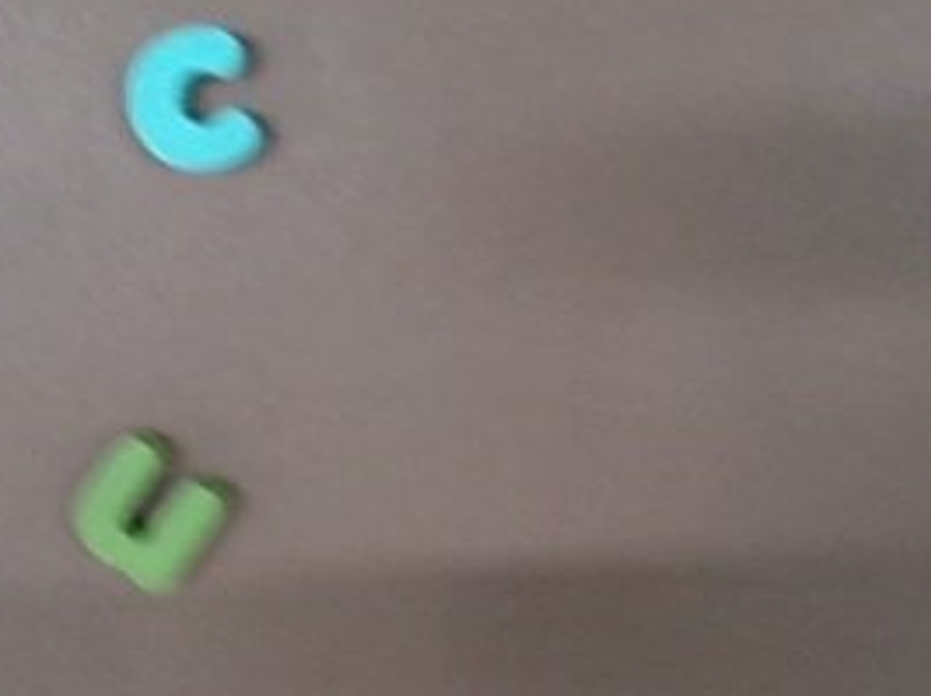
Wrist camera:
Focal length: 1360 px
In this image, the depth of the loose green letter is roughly 260 millimetres.
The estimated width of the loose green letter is 28 millimetres.
